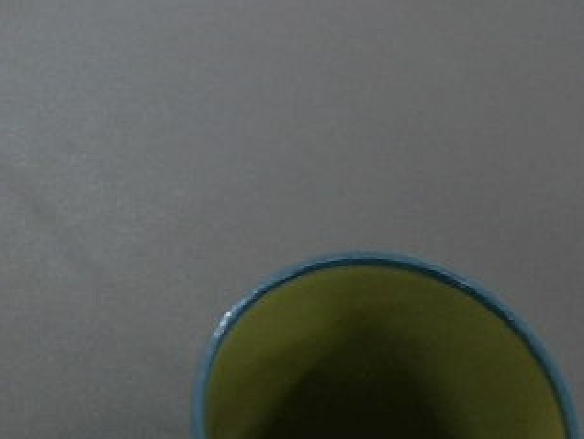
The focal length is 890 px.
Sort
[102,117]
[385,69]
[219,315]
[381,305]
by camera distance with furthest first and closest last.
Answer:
[385,69]
[102,117]
[219,315]
[381,305]

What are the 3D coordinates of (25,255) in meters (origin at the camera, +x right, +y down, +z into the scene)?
(-0.097, 0.013, 0.320)

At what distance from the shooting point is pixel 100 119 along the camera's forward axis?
1.199 feet

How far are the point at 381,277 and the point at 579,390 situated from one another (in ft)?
0.422

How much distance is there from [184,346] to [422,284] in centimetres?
11.4

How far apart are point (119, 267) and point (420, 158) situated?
13.3 centimetres

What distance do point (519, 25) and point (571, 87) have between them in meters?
0.045

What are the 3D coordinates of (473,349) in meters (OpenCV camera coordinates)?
(0.044, 0.032, 0.223)

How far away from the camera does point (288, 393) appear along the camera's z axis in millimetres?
253

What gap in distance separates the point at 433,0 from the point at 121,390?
0.254 meters

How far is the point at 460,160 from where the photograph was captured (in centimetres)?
37.4

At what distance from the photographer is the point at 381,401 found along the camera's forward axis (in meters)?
0.254

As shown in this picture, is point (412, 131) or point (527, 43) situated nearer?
point (412, 131)

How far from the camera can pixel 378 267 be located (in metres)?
0.216

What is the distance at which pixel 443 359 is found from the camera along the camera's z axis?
0.232 meters

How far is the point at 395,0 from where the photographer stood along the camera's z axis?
17.18 inches

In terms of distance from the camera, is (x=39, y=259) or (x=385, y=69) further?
(x=385, y=69)

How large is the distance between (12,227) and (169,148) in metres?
0.071

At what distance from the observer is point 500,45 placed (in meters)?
0.424

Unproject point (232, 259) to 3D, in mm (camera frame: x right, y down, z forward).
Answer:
(-22, 15, 330)

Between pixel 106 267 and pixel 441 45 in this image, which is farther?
pixel 441 45

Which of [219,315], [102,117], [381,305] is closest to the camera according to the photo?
[381,305]

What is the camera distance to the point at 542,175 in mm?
374
